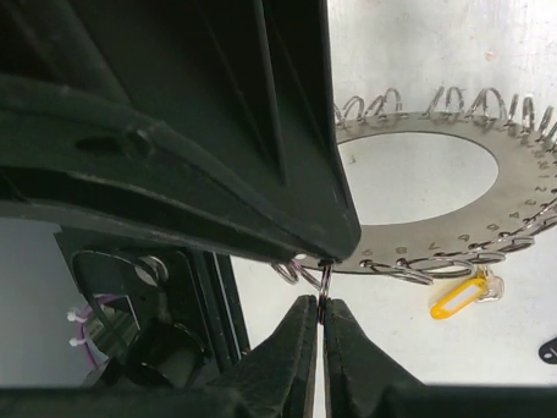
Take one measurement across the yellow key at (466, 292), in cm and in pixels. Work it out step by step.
True span ≈ 4.8 cm
Endpoints: (432, 317), (485, 280)
Span in pixels = √((485 − 432)² + (317 − 280)²) = 65 px
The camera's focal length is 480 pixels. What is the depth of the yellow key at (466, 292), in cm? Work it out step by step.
Distance = focal length × true span / span in pixels = 480 × 4.8 / 65 = 35.4 cm
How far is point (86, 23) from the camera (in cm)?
6.5
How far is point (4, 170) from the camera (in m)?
0.076
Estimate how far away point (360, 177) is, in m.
0.335
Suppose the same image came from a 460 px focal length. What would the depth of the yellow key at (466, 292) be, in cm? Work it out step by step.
Distance = focal length × true span / span in pixels = 460 × 4.8 / 65 = 34.0 cm
